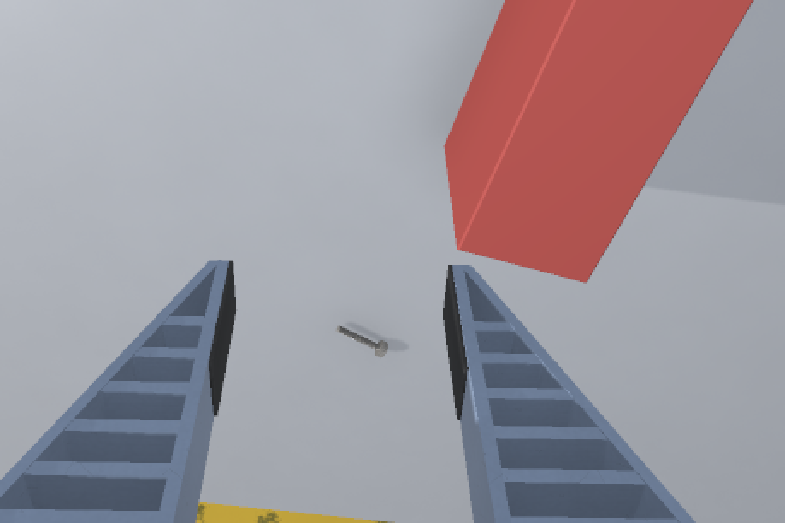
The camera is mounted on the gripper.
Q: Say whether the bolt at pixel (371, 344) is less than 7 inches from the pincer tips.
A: no
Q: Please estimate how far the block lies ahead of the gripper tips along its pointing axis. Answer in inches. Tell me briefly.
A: Approximately 5.7 inches.
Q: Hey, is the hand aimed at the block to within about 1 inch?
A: no
